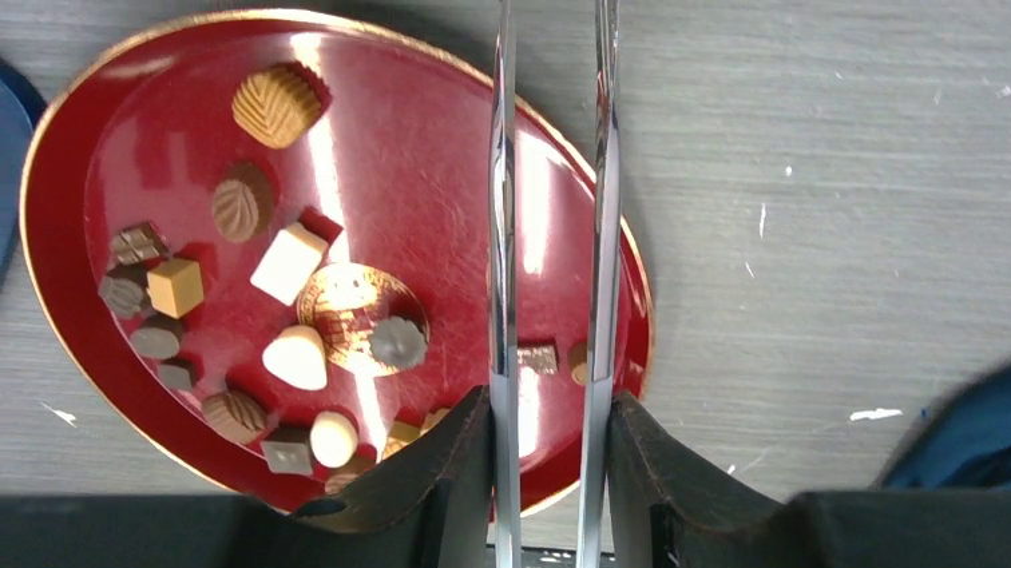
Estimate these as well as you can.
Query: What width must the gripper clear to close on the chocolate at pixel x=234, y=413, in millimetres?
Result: around 33 mm
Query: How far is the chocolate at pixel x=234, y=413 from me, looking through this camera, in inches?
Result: around 13 in
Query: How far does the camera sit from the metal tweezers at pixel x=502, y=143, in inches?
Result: around 5 in
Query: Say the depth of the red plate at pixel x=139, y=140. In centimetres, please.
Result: around 26 cm
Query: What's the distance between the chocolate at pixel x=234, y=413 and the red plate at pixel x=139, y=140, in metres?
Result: around 0.15 m
